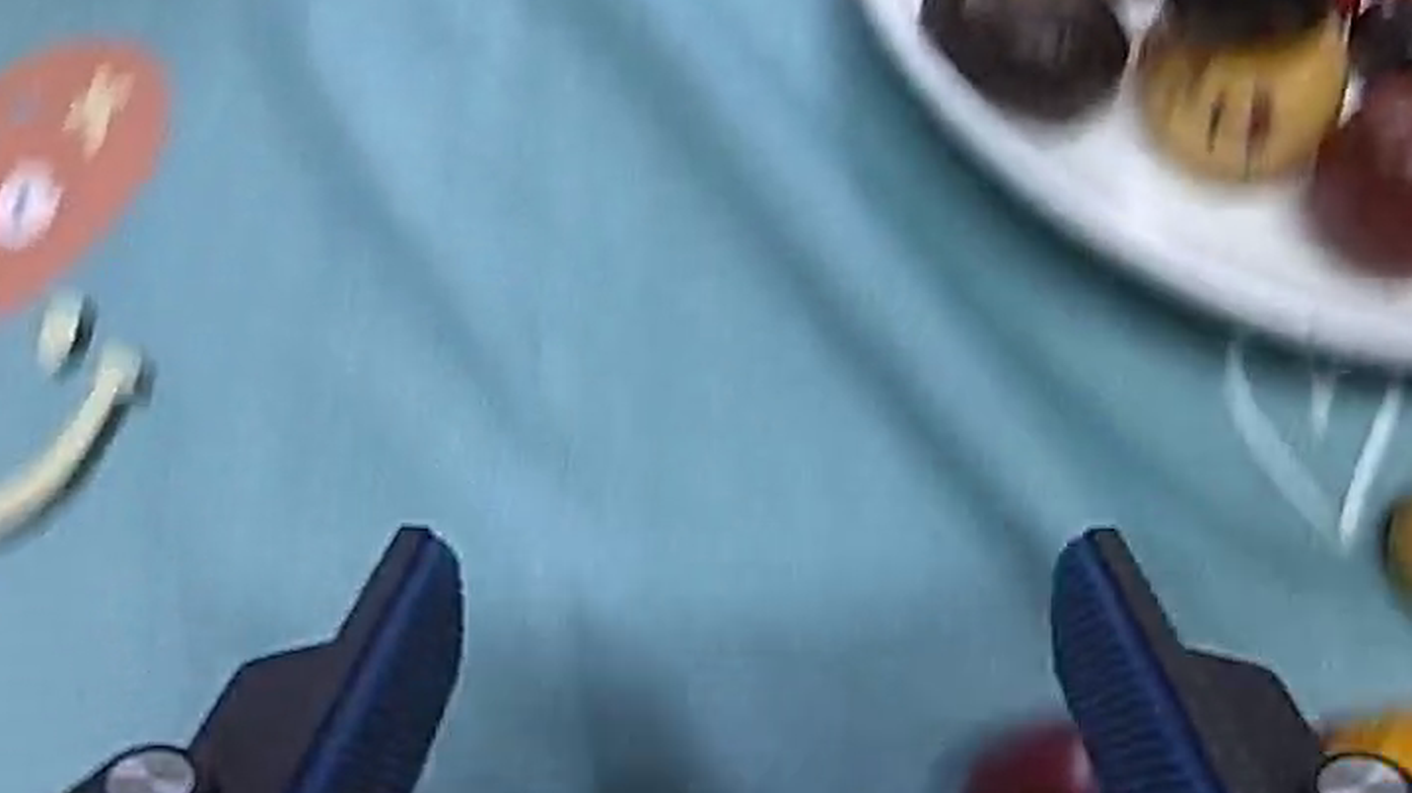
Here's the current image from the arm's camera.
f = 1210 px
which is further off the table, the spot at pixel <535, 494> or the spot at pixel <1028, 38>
The spot at pixel <1028, 38>.

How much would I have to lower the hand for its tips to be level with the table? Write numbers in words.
Eighty millimetres.

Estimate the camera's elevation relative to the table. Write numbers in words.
Two hundred nine millimetres.

